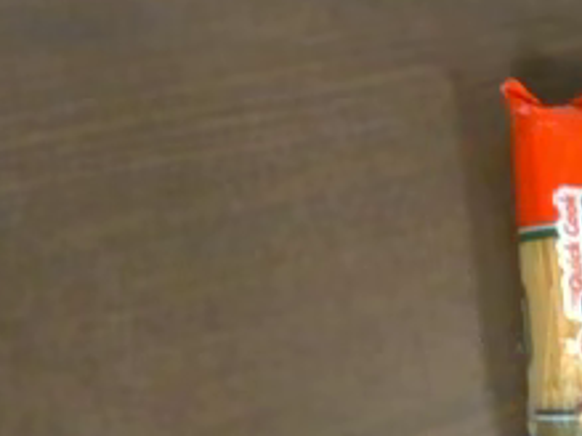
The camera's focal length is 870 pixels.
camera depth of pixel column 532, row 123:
14.1 inches
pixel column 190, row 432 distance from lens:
14.3 inches
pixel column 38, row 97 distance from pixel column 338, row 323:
6.3 inches
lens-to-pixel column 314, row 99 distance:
15.4 inches
